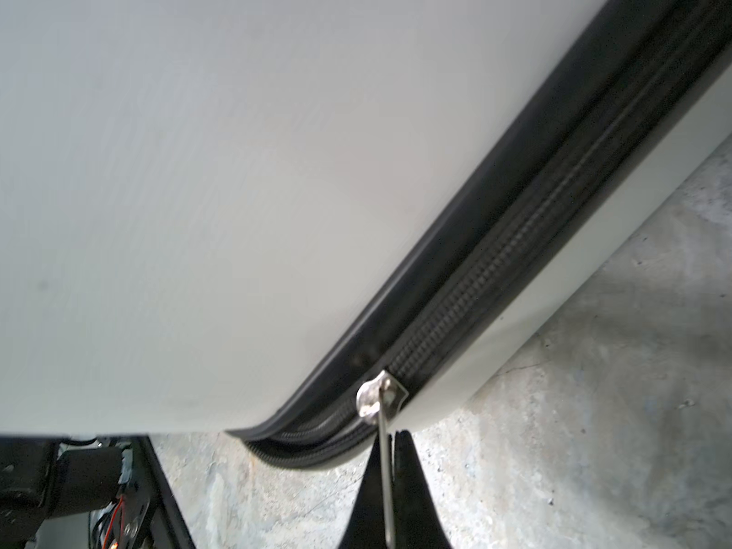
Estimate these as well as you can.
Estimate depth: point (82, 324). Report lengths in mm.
58mm
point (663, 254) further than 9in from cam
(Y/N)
N
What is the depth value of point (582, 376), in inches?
5.6in
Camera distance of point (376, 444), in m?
0.082m
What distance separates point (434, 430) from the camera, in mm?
179mm
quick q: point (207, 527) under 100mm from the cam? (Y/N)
N
